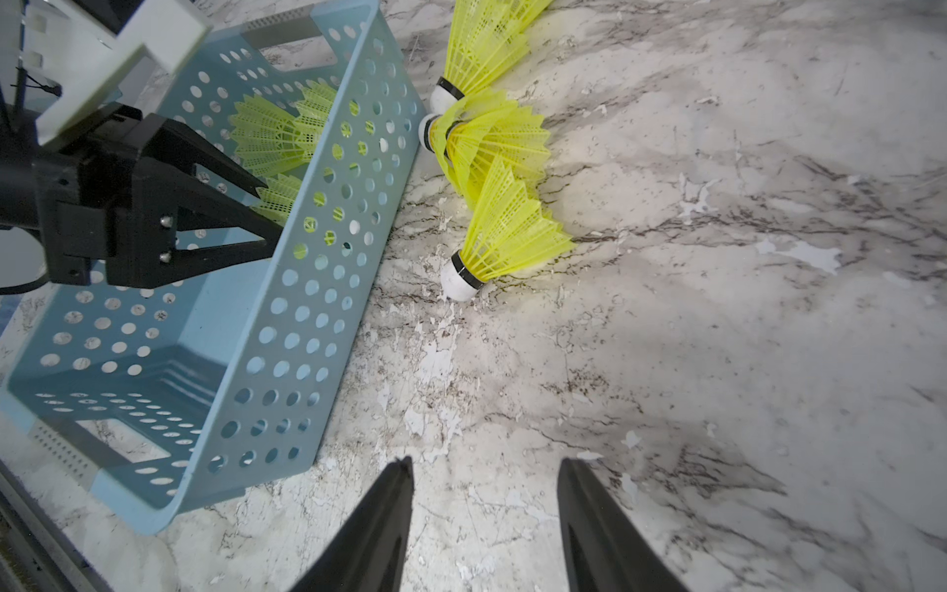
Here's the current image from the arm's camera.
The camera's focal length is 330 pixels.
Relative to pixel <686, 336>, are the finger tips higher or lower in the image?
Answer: Lower.
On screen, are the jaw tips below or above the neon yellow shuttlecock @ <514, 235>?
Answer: Below.
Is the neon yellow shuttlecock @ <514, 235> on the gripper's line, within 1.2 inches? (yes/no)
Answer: No.
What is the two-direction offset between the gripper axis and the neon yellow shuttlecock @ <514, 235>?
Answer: 19 millimetres right, then 37 millimetres up.
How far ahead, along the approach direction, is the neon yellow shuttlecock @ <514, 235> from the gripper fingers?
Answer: 103 millimetres.
